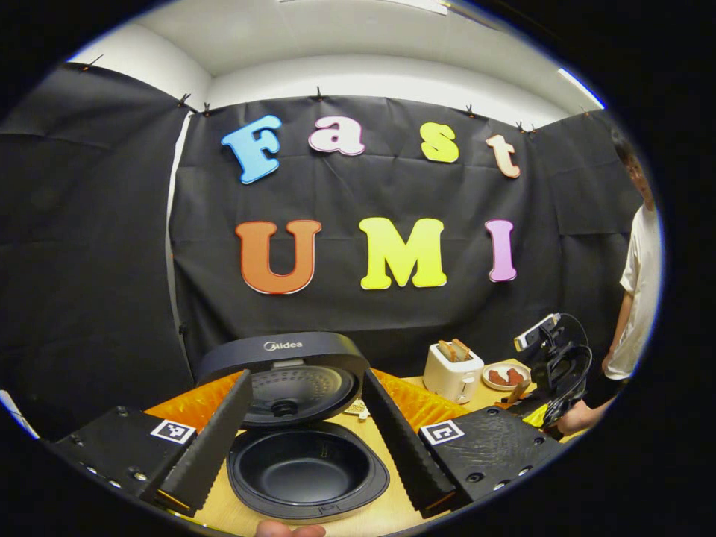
closer to camera: pixel <330, 278> or pixel <447, 412>? Answer in a sentence.
The nearer one is pixel <447, 412>.
closer to camera: pixel <133, 204> or pixel <262, 109>? Answer in a sentence.
The nearer one is pixel <133, 204>.
How far back from the lens is pixel <201, 243>? Tell me briefly.
Maybe 0.758 metres.
